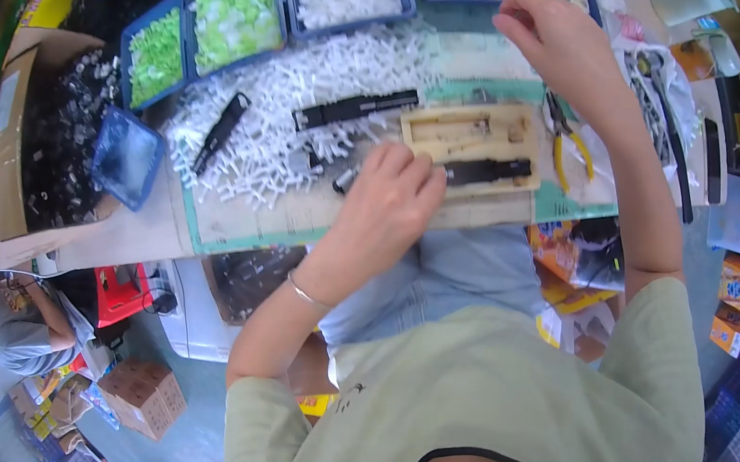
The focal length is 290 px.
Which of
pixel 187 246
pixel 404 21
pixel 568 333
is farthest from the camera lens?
pixel 568 333

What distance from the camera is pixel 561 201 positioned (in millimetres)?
284

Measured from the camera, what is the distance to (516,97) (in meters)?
0.266

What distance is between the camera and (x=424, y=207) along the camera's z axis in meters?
0.215

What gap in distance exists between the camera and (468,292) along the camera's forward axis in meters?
0.380

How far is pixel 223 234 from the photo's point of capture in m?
0.327

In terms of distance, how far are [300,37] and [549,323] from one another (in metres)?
0.820

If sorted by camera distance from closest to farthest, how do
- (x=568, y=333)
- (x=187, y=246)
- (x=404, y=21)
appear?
1. (x=404, y=21)
2. (x=187, y=246)
3. (x=568, y=333)

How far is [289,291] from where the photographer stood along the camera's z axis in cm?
25.3

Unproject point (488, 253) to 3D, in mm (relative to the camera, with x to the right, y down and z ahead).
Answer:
(150, 28, 348)

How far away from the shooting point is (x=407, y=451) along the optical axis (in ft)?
0.542

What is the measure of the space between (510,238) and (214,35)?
44.0 centimetres

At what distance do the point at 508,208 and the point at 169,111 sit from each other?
1.450ft

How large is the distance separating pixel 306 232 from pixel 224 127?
0.152m

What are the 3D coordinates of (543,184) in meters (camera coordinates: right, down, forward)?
(0.194, -0.055, 0.284)

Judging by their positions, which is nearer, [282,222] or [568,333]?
[282,222]

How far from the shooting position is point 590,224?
47.8 cm

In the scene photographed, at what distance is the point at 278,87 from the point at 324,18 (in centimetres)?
8.5

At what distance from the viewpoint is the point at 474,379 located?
207mm

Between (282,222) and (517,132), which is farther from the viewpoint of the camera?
(282,222)

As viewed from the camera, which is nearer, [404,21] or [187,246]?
[404,21]

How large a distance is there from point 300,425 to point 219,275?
548mm

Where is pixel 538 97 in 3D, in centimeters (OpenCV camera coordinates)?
(18.7, -15.3, 26.3)
